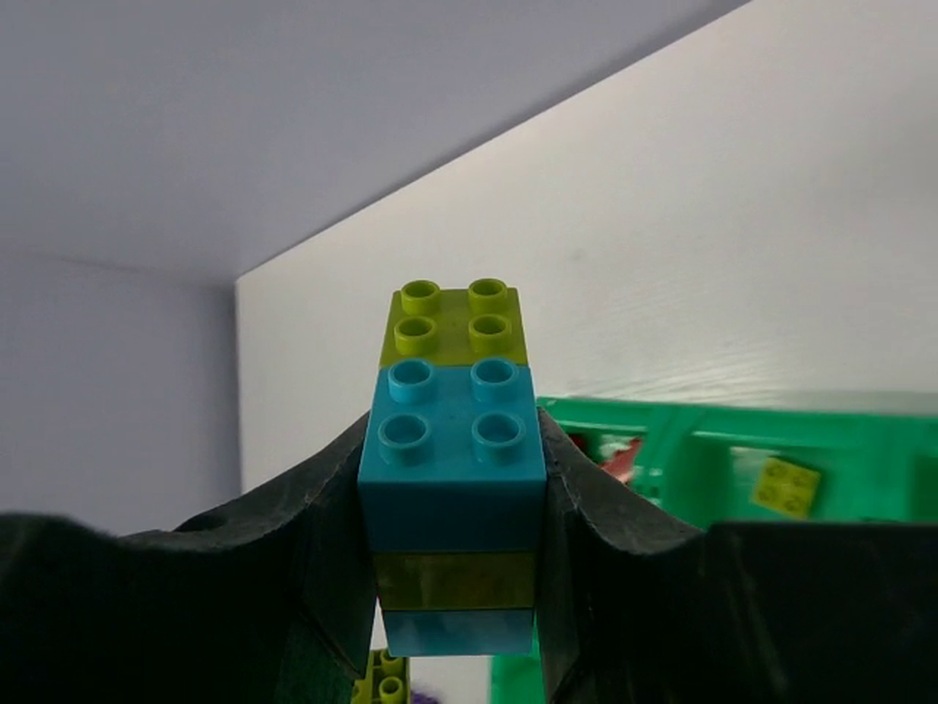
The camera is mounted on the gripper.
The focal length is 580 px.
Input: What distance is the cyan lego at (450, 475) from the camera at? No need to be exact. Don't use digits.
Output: ten centimetres
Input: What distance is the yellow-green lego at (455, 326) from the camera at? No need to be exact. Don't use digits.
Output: thirteen centimetres
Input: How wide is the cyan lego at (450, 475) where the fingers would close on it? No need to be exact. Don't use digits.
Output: three centimetres
